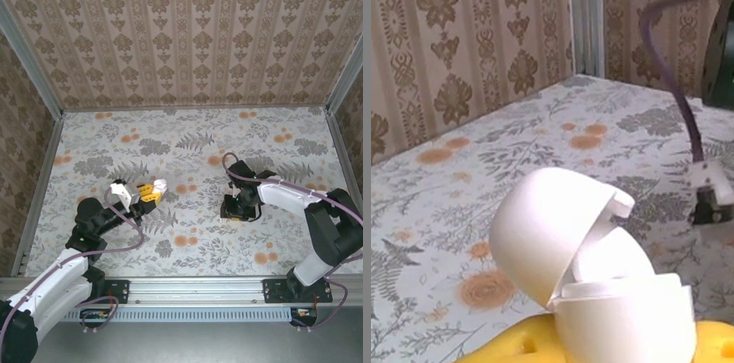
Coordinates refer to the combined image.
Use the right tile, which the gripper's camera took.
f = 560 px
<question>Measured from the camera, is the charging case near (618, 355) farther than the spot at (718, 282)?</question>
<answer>Nope</answer>
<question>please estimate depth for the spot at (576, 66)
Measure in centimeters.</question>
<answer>97.5cm</answer>
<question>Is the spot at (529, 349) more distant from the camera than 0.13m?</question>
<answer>Nope</answer>
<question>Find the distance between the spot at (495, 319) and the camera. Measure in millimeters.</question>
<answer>430mm</answer>
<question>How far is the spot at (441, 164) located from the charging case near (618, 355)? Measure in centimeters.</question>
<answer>60.7cm</answer>
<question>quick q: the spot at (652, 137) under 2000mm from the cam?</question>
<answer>Yep</answer>
